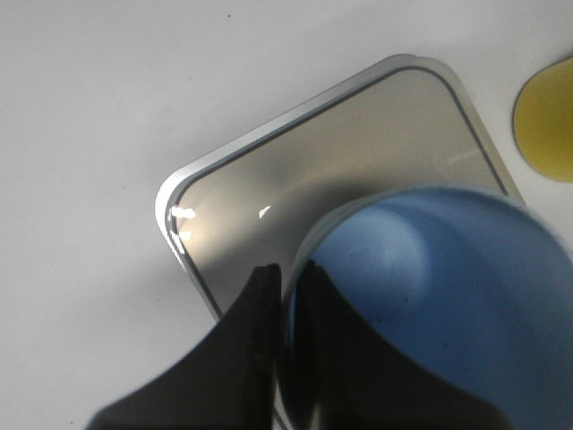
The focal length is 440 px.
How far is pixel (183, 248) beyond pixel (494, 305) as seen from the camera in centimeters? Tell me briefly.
2.6cm more distance.

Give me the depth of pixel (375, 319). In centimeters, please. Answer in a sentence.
I'd estimate 18.0cm.

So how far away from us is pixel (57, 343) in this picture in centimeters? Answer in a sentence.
Pixel (57, 343) sits about 20.5cm away.

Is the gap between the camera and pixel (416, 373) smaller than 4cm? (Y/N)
N.

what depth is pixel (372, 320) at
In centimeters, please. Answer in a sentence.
Its depth is about 18.0cm.

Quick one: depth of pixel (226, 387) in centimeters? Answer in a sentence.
It's about 6.5cm away.

